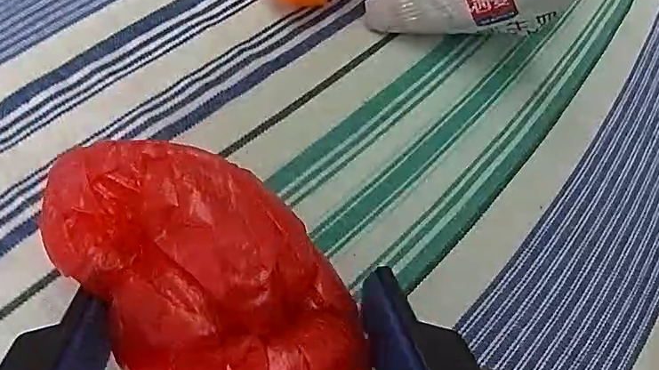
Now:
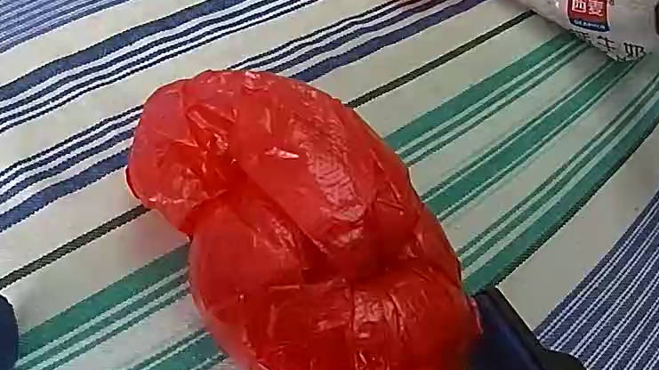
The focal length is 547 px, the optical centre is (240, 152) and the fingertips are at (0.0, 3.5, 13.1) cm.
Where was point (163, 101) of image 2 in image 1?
[66, 173]
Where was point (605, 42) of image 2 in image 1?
[514, 25]
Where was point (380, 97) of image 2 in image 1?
[274, 126]
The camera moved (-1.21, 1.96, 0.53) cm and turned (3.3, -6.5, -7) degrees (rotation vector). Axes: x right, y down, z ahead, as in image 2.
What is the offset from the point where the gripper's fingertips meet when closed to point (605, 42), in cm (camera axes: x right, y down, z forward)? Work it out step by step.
In image 1: (514, 25)
Lens distortion: too large to triangulate
Depth by eye ≈ 15.1 cm
Right of the camera ≈ 12.2 cm
Down from the camera ≈ -3.7 cm
Offset = (right, down, depth) - fingertips = (12.2, -3.7, 15.1) - (0.0, 3.5, 13.1) = (12.2, -7.2, 2.0) cm
Is that point where the fingertips would close? no
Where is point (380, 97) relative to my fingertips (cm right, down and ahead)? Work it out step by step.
In image 1: (274, 126)
Lens distortion: small
Corrected for the turn = (274, 126) rotated by (-3.3, 6.5, 7) degrees = (338, 166)
Shift in y = 166 - 97 = 69 px
Pixels from centre = 166 - 152 = 14 px
Depth = (focal length * move down - pixels from centre * move ahead) / shift = (547 * 1.96 - 14 * 0.53) / 69 = (1072.12 - 7.42) / 69 = 1064.7 / 69 = 15.4 cm
Right of the camera = (x - centre x) * depth / focal length = (380 - 240) * 15.4 / 547 = 3.9 cm
Down from the camera = (y - centre y) * depth / focal length = (97 - 152) * 15.4 / 547 = -1.5 cm
Offset = (right, down, depth) - fingertips = (3.9, -1.5, 15.4) - (0.0, 3.5, 13.1) = (3.9, -5.0, 2.3) cm
Is that point where the fingertips would close? no
